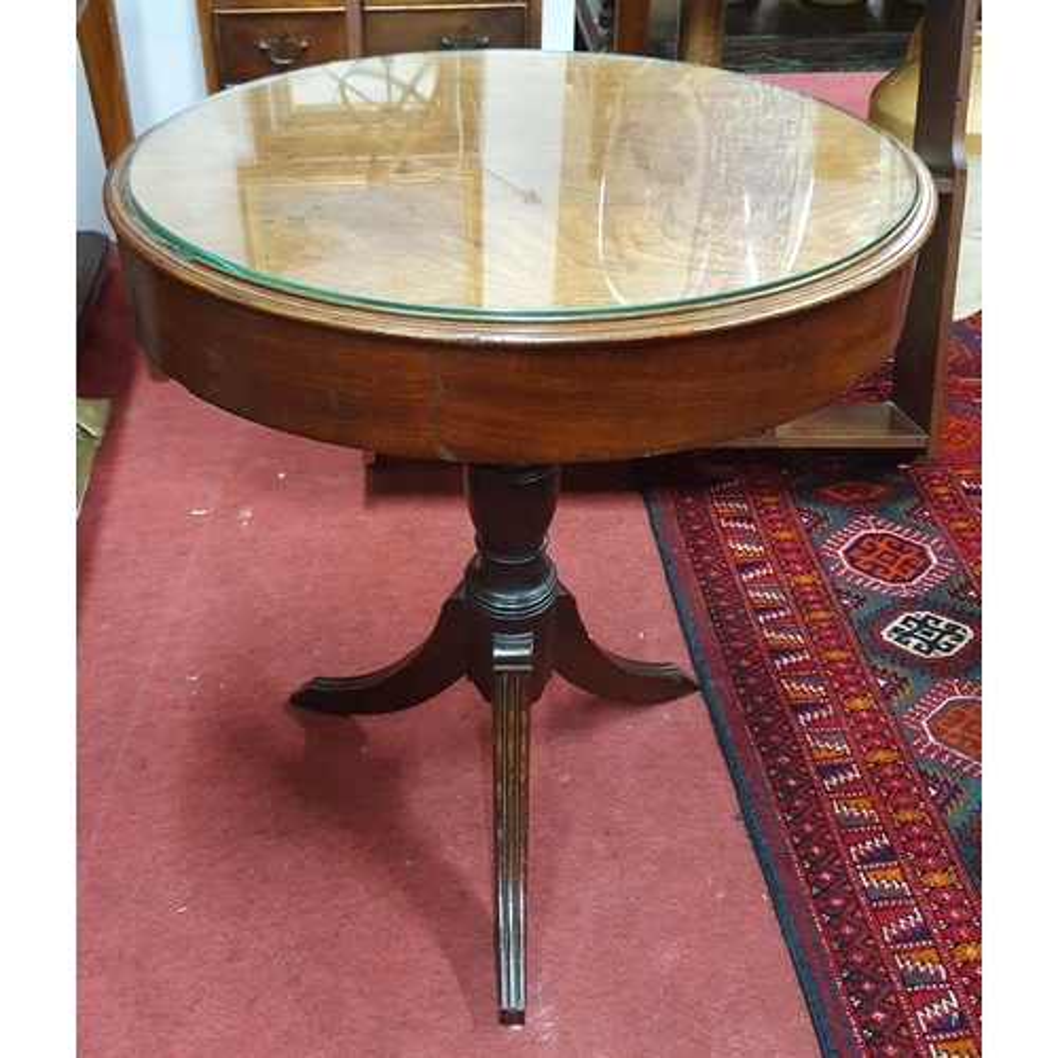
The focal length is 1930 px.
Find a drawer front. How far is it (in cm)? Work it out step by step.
Pixel: (443, 28)
Endpoints: (365, 32), (523, 26)
Apparent size = sqrt((523 - 365)^2 + (32 - 26)^2) = 158 px
Physical size ≈ 19.8 cm
Depth = focal length * physical size / apparent size = 1930 * 19.8 / 158 = 241.9 cm
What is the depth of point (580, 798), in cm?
178.1
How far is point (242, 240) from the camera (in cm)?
135.1
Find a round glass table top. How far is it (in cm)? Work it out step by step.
Pixel: (521, 185)
Endpoints: (128, 178), (921, 185)
Apparent size = sqrt((921 - 128)^2 + (185 - 178)^2) = 793 px
Physical size ≈ 59.3 cm
Depth = focal length * physical size / apparent size = 1930 * 59.3 / 793 = 144.3 cm
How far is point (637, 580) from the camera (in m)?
2.074
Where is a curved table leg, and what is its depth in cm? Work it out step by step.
Pixel: (396, 676)
Endpoints: (314, 712), (464, 640)
Apparent size = sqrt((464 - 314)^2 + (712 - 640)^2) = 166 px
Physical size ≈ 15.6 cm
Depth = focal length * physical size / apparent size = 1930 * 15.6 / 166 = 181.4 cm
